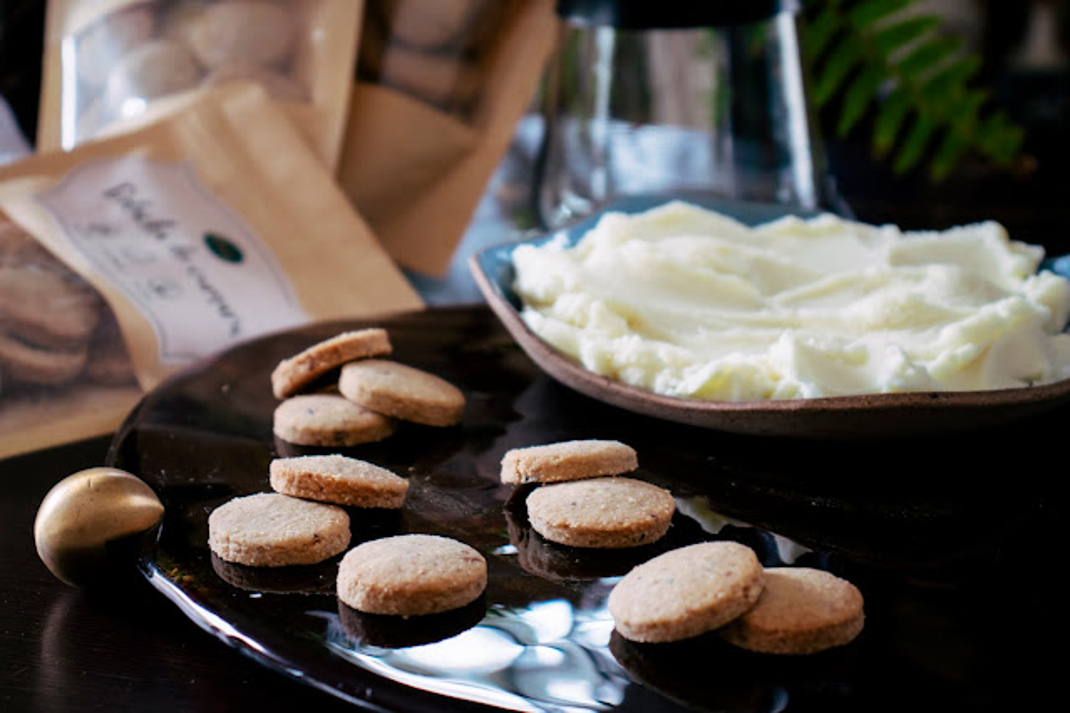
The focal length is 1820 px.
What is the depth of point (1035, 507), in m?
0.554
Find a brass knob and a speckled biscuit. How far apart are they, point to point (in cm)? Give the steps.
Brass knob: pixel (92, 521), depth ≈ 50.8 cm
Speckled biscuit: pixel (687, 591), depth ≈ 46.6 cm
Offset across the image ≈ 16.3 cm
Depth offset = 50.8 - 46.6 = 4.2 cm
Total distance = sqrt(offset across the image^2 + depth offset^2) = sqrt(16.3^2 + 4.2^2) = 16.8 cm
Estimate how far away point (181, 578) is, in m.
0.494
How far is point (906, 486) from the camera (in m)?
0.565
